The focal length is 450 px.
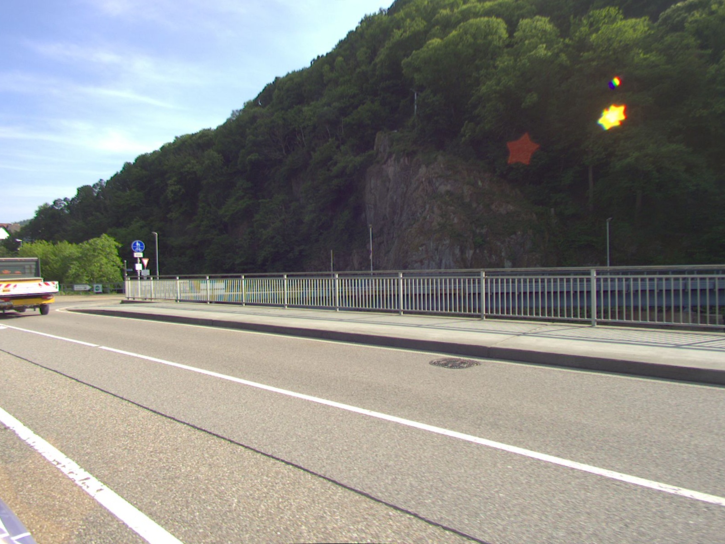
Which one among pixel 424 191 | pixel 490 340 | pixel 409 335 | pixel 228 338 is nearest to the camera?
pixel 490 340

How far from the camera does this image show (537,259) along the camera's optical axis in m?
61.2

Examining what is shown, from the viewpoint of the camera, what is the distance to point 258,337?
34.9 feet

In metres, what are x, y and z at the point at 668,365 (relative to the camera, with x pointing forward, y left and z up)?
(6.23, -4.08, -1.21)

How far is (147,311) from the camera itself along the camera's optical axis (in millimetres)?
16853

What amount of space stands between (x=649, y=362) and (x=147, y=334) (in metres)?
10.8

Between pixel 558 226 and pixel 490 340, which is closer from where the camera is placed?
pixel 490 340

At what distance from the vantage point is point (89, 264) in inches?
2068

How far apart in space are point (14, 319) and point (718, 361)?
21.5m

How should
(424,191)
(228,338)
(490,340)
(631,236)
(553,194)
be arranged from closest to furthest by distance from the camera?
(490,340) → (228,338) → (631,236) → (553,194) → (424,191)

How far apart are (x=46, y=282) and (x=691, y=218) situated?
236 ft

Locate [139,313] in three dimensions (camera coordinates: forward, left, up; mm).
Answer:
(15972, 8027, -1461)

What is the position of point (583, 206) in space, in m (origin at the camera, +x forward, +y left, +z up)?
(69.93, -33.49, 9.63)

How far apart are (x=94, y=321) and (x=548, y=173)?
223ft

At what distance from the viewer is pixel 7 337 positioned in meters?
11.6

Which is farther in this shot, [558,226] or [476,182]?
[476,182]

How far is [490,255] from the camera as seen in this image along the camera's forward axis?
64.9 metres

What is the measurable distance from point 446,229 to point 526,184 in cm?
1614

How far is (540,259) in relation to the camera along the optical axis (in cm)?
6126

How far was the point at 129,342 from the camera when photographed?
10094mm

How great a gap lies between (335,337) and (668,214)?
6794 centimetres

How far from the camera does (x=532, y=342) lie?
788 cm
